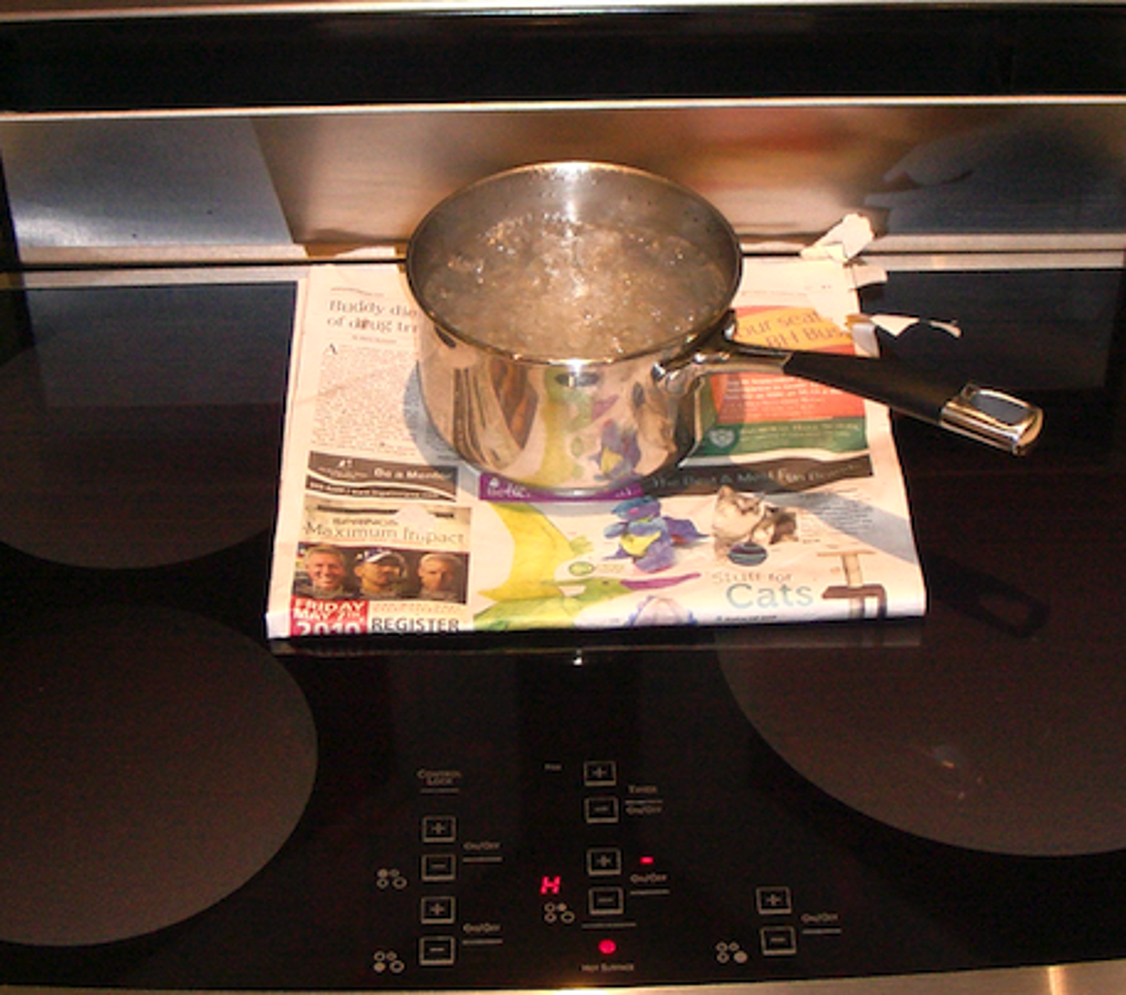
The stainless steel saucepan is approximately 16.4 cm in width.
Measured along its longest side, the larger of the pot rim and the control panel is the control panel.
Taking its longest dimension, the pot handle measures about 17.5 cm.
